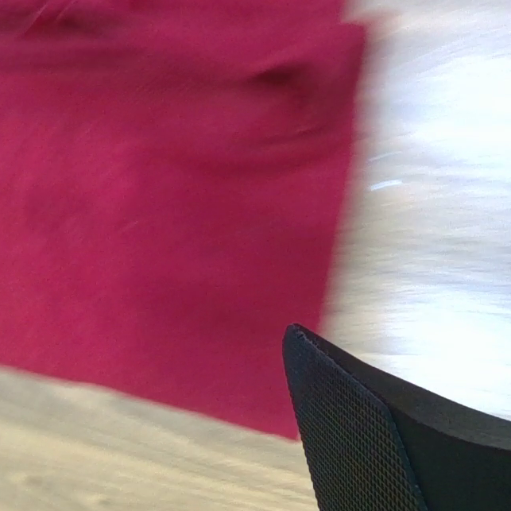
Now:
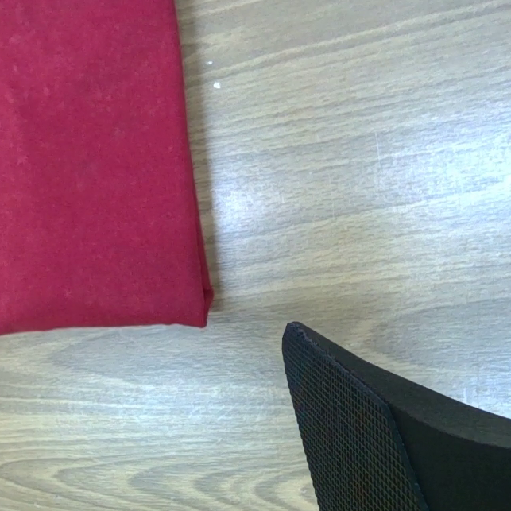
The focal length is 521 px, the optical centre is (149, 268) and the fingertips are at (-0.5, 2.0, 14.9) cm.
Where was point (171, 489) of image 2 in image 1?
out of view
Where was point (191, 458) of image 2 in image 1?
out of view
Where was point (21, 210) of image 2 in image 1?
[120, 278]
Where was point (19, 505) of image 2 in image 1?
out of view
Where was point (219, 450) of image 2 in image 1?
out of view
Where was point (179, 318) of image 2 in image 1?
[275, 428]
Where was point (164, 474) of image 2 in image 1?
out of view
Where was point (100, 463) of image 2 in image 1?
[150, 503]
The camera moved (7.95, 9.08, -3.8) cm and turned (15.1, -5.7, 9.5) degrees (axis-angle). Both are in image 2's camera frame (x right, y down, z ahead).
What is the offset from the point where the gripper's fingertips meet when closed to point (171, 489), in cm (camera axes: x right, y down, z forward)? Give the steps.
Same point in image 1: out of view, so can't triangulate
Depth by eye ≈ 26.1 cm
Right of the camera = (x - centre x) · depth / focal length = (171 - 149) · 26.1 / 521 = 1.1 cm
Down from the camera = (y - centre y) · depth / focal length = (489 - 268) · 26.1 / 521 = 11.1 cm
From the fingertips = (right, down, depth) - fingertips = (1.1, 11.1, 26.1) - (-0.5, 2.0, 14.9) = (1.6, 9.1, 11.2) cm
Between the fingers? no
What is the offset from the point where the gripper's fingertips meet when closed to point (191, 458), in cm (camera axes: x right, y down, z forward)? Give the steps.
Same point in image 1: out of view, so can't triangulate
Depth by eye ≈ 25.6 cm
Right of the camera = (x - centre x) · depth / focal length = (191 - 149) · 25.6 / 521 = 2.1 cm
Down from the camera = (y - centre y) · depth / focal length = (458 - 268) · 25.6 / 521 = 9.3 cm
From the fingertips = (right, down, depth) - fingertips = (2.1, 9.3, 25.6) - (-0.5, 2.0, 14.9) = (2.6, 7.3, 10.7) cm
Between the fingers? no
